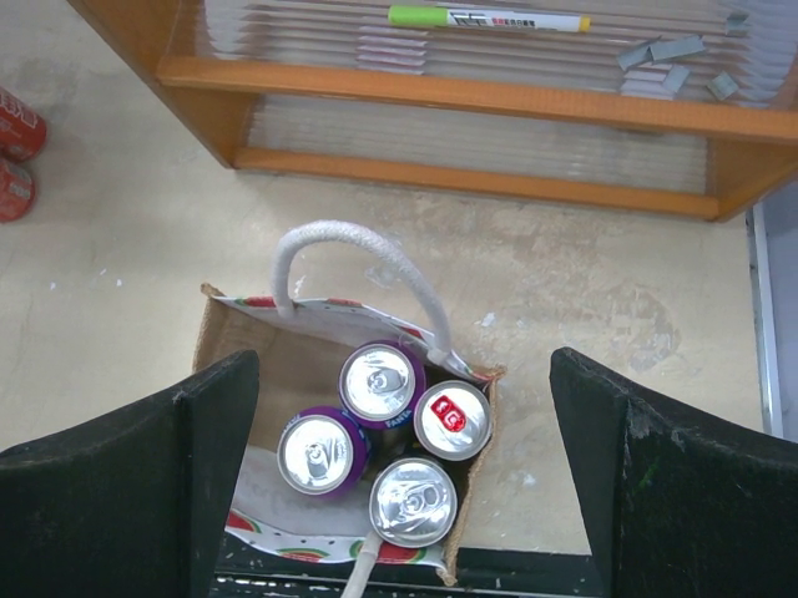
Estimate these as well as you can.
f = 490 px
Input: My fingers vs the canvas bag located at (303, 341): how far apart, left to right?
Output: 9.7 centimeters left
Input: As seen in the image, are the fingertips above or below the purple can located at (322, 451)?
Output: above
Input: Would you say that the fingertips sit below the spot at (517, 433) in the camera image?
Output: no
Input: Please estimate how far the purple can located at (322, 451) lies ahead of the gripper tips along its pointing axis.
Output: roughly 5.3 centimeters
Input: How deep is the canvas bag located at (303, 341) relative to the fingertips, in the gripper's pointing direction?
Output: roughly 18.4 centimeters
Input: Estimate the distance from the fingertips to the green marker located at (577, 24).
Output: roughly 30.7 centimeters
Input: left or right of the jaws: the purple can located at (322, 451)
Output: left
